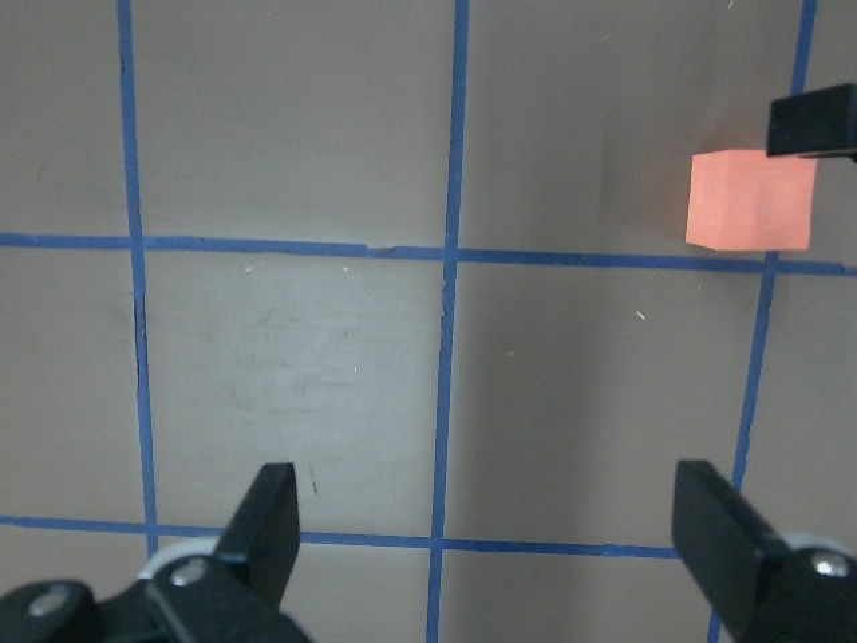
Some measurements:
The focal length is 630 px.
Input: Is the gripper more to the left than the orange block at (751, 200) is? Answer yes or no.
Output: yes
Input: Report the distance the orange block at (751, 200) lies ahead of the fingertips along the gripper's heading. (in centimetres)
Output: 27.1
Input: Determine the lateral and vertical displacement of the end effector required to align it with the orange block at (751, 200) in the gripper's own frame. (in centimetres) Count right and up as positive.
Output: [18.6, 6.3]
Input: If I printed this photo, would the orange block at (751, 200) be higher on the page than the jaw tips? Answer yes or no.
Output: yes
